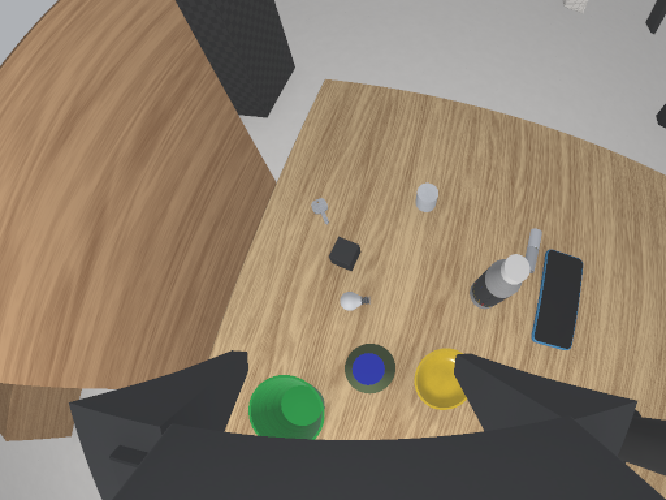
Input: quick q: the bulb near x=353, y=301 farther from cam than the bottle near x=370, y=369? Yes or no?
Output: Yes.
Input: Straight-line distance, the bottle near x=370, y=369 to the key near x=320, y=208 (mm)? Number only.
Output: 280
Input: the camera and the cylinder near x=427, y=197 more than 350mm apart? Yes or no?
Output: Yes.
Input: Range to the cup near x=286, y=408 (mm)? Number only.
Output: 425
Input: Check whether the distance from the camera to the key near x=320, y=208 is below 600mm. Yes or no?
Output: Yes.
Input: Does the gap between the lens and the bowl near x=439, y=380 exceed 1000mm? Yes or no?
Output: No.
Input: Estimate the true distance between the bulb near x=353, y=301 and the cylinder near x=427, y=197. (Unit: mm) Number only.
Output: 178
